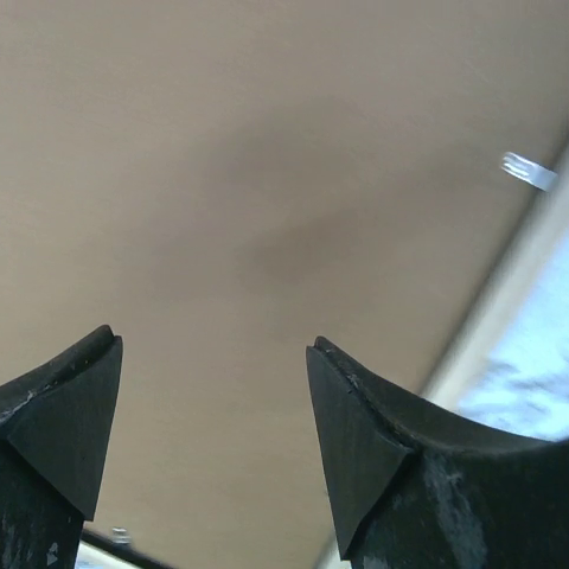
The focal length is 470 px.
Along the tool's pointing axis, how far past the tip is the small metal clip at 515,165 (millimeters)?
Close to 86 millimeters.
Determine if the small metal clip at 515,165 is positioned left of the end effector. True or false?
false
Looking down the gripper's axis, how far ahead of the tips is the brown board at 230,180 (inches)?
4.1 inches in the pointing direction.
